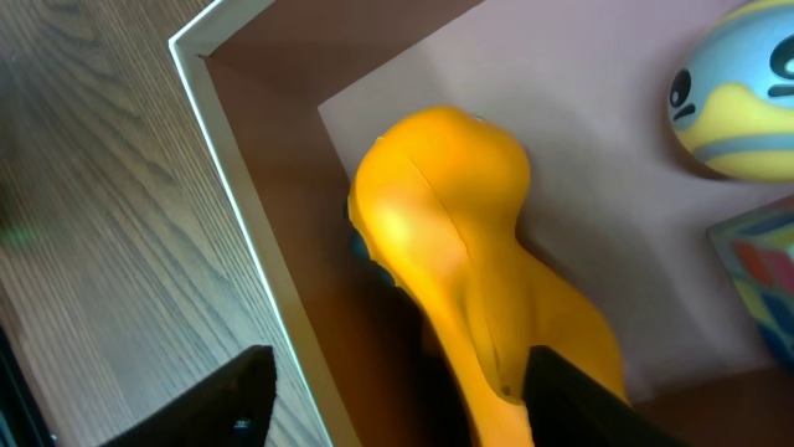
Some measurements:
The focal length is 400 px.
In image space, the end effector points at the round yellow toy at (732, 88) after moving up.
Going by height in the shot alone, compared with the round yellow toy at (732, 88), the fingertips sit lower.
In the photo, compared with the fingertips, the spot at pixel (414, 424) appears lower.
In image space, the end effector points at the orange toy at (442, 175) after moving up.
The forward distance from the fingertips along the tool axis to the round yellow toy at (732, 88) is 2 inches.
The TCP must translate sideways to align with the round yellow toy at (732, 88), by 4 inches right.
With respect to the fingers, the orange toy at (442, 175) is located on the right.
